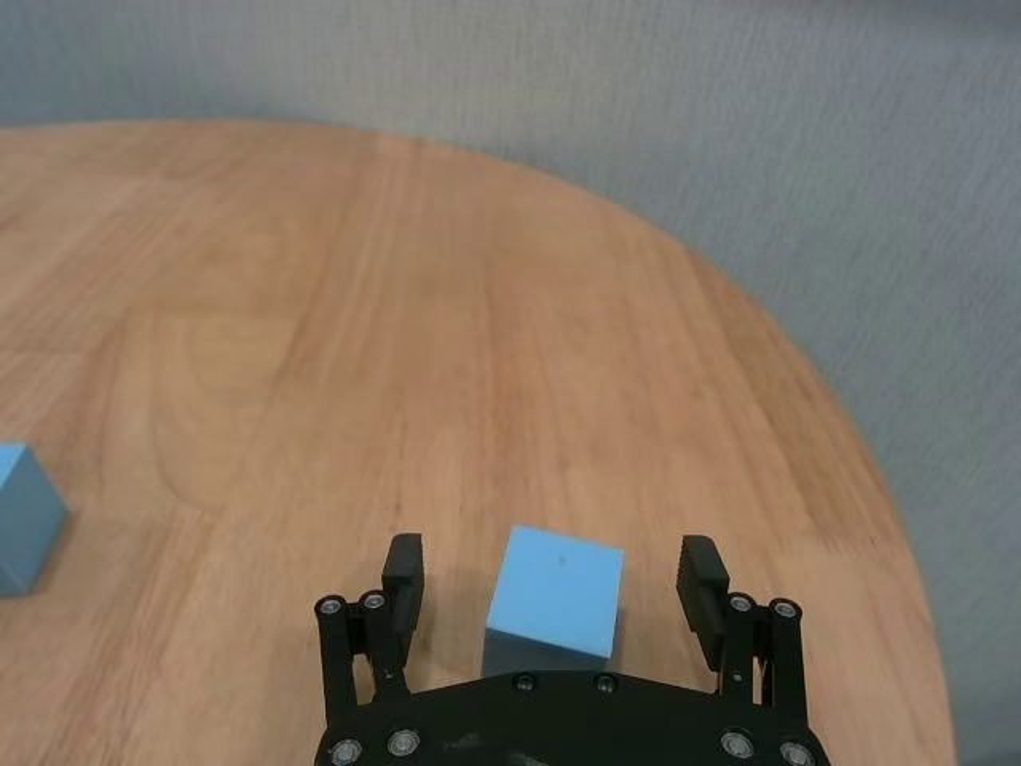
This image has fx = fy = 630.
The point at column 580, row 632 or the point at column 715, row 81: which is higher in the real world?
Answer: the point at column 715, row 81
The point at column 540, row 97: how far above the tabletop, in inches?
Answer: 1.6 inches
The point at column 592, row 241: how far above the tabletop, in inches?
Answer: 0.0 inches
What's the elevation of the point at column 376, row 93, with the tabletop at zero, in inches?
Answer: 1.0 inches
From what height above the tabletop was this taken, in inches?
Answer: 6.6 inches
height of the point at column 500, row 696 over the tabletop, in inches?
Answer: 2.2 inches
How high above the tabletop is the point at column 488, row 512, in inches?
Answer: 0.0 inches
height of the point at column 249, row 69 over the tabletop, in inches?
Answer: 1.1 inches
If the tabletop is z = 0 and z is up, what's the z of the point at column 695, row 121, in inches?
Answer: 1.6 inches
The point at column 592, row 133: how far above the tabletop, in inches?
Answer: 0.9 inches
